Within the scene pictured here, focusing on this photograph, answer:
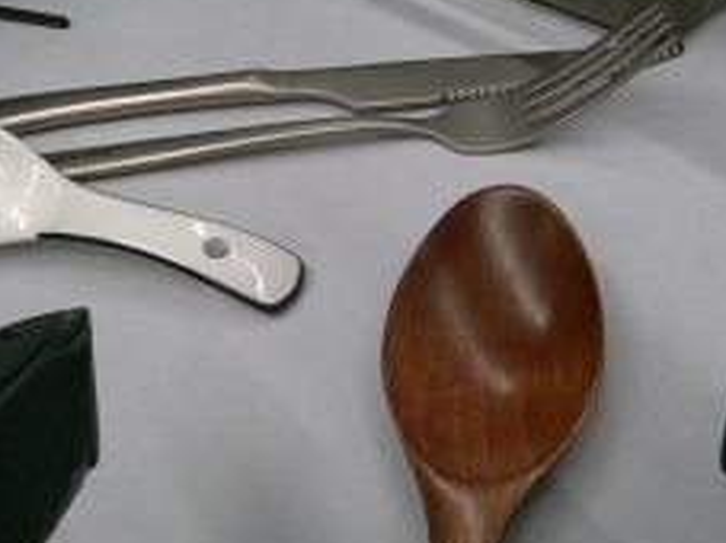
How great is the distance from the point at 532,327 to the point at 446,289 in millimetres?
18

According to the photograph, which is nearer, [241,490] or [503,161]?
[241,490]

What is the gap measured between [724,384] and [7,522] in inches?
4.88

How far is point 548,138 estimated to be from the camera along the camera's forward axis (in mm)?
186

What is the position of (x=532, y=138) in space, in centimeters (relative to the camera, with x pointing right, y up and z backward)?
(4.4, 3.4, -18.3)

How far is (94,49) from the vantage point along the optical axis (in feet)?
0.83

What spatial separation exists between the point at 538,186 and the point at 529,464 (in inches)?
3.16

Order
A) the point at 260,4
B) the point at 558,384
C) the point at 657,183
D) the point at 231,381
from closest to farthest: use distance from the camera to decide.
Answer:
the point at 558,384 < the point at 231,381 < the point at 657,183 < the point at 260,4

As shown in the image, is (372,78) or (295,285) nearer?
(295,285)

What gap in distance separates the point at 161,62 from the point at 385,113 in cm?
8.9

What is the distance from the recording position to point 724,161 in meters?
0.17

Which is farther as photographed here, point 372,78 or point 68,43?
point 68,43

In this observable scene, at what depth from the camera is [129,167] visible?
0.20 metres

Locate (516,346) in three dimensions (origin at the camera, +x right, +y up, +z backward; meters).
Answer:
(0.029, -0.014, -0.133)

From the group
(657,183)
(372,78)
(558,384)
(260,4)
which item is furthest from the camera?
(260,4)

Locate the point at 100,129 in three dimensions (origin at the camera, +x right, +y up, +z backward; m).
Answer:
(-0.082, 0.045, -0.216)

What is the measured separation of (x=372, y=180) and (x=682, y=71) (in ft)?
0.31

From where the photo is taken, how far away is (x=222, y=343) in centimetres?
15.6

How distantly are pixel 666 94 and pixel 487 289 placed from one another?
0.09 meters

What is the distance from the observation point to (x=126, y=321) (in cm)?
16.4

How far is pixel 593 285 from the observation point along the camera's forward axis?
0.14 meters

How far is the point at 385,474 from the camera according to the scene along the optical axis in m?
0.13

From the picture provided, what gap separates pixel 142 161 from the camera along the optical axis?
198 millimetres
